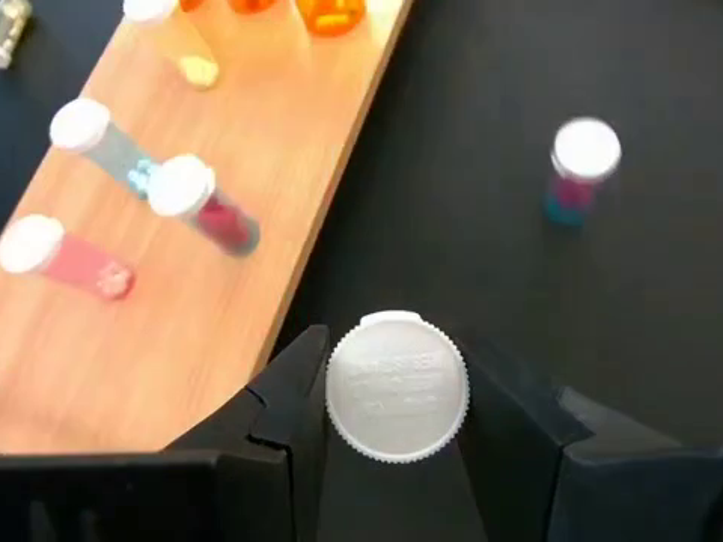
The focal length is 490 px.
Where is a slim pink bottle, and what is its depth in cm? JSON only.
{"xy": [42, 250], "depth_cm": 22.2}
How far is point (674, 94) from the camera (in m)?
0.28
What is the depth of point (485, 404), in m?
0.09
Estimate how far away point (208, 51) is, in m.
0.29
